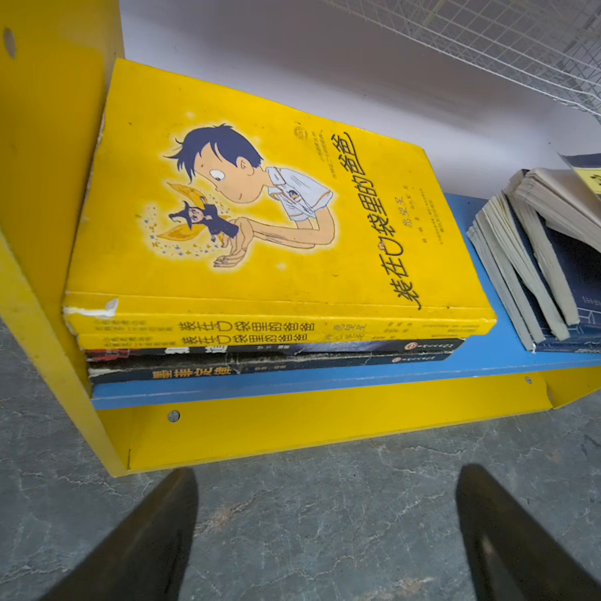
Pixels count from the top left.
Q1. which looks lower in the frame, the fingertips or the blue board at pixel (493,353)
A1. the fingertips

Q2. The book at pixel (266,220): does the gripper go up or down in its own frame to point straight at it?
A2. up

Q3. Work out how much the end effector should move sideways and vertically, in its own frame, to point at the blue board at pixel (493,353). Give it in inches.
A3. right 5.3 inches / down 2.6 inches

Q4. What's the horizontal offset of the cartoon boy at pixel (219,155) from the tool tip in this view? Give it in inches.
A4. left 2.1 inches

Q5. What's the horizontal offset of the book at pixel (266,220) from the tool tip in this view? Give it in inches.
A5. left 1.0 inches

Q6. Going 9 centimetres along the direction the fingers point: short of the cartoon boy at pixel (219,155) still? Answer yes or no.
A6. yes

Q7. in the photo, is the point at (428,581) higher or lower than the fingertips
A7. lower

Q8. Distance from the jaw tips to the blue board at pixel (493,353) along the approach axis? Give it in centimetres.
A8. approximately 15.0 centimetres

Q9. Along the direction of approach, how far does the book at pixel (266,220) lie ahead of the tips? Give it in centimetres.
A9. approximately 11.2 centimetres

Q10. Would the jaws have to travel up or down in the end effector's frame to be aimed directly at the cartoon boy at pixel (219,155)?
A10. up

